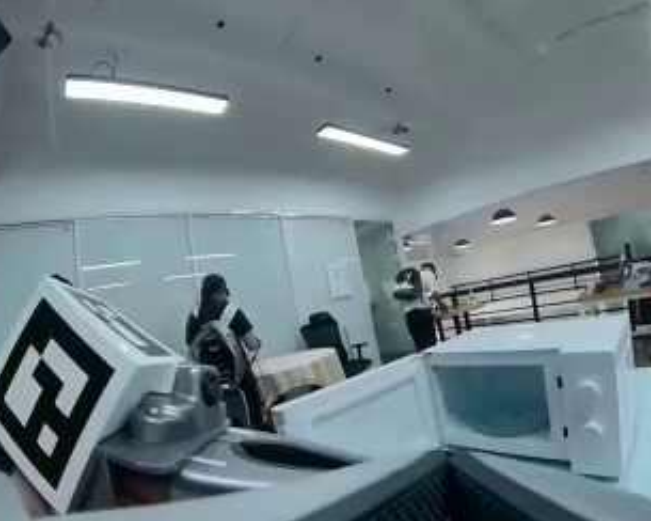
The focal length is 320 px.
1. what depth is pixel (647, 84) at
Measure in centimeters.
~209.8cm
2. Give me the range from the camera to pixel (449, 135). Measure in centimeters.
~421.1cm
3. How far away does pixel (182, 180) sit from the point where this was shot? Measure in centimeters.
~358.9cm
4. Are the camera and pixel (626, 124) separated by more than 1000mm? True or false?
true
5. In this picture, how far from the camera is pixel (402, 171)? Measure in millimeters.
~4948mm
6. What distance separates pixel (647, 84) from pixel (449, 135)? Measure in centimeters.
~266.0cm
